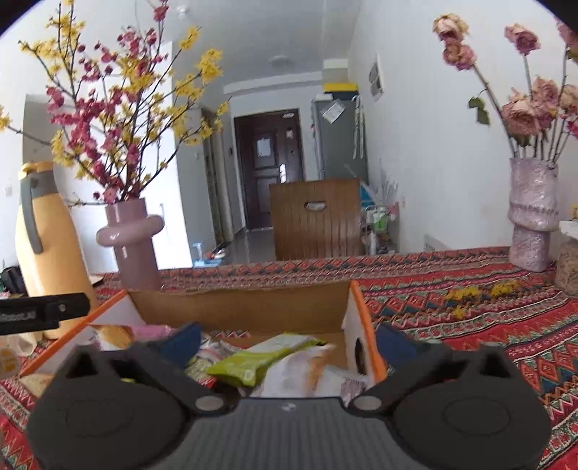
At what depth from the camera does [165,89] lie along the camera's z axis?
2.188m

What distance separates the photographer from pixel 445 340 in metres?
0.275

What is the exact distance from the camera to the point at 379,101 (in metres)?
1.864

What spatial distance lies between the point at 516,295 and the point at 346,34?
3.193 metres

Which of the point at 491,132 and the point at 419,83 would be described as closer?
the point at 491,132

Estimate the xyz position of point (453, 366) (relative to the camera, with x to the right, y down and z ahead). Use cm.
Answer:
(5.3, 3.4, 7.0)

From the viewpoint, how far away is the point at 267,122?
13.925 feet

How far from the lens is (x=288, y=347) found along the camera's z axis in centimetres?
25.2

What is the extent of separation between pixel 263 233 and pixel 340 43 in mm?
3207

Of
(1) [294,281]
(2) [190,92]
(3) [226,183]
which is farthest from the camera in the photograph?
(3) [226,183]

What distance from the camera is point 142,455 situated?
0.034 meters

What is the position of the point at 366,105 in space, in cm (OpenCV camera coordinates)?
(79.3, -160.3, 235.9)

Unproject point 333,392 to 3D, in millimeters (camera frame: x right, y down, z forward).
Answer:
(31, 92, 172)

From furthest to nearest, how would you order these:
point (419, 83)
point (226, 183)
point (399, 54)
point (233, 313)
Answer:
point (226, 183), point (399, 54), point (419, 83), point (233, 313)

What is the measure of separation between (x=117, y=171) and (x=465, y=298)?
62.2 centimetres

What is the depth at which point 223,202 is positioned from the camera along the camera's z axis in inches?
146.98

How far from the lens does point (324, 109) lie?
263.3 cm

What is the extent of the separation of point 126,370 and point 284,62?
13.609ft

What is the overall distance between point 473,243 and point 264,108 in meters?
4.158

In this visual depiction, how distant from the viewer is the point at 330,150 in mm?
2797

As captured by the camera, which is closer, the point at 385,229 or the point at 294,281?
the point at 294,281

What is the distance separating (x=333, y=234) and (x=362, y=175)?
200.8 cm
